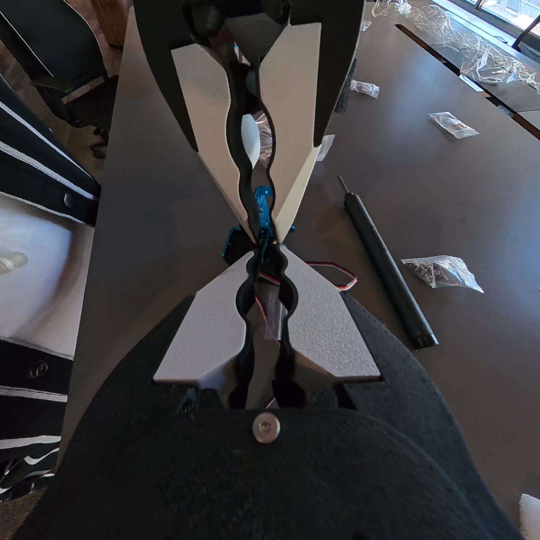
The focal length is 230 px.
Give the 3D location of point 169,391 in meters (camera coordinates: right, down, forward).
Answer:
(-0.027, 0.033, 0.061)

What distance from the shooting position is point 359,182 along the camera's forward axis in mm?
266

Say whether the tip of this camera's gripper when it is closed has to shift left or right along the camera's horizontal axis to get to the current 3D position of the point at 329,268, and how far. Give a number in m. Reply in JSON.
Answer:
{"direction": "right", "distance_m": 0.057}

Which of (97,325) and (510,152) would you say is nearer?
(97,325)

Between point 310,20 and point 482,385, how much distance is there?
9.51 inches

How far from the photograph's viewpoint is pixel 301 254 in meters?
0.215

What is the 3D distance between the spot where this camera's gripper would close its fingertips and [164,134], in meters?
0.251

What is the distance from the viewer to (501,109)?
36.9 cm

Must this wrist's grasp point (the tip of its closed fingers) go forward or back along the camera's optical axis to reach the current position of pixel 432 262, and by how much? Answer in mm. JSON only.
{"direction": "forward", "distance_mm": 49}

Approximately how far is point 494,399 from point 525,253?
15.8 cm

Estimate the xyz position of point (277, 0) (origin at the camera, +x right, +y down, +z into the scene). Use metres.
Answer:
(0.003, -0.097, 0.081)

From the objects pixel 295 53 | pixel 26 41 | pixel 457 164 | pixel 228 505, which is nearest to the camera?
pixel 228 505

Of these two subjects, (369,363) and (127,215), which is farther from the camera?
(127,215)

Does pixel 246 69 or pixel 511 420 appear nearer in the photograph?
pixel 246 69

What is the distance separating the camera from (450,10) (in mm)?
2978

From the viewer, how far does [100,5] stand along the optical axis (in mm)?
2353

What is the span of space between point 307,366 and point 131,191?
0.861ft

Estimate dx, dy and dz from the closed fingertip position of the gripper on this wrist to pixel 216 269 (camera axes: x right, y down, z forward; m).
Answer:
(-0.047, 0.013, 0.050)

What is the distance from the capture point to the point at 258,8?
0.093 metres

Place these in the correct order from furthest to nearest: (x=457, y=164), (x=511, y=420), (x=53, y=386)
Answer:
(x=457, y=164)
(x=53, y=386)
(x=511, y=420)

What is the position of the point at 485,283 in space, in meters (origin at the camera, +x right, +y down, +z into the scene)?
(0.199, 0.012, 0.209)

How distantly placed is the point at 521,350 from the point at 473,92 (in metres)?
0.438

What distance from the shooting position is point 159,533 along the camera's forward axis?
0.123 ft

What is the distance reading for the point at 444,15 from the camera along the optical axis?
0.499 meters

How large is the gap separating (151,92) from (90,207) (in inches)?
8.86

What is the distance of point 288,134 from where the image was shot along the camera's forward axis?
0.347 ft

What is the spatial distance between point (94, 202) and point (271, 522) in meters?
0.296
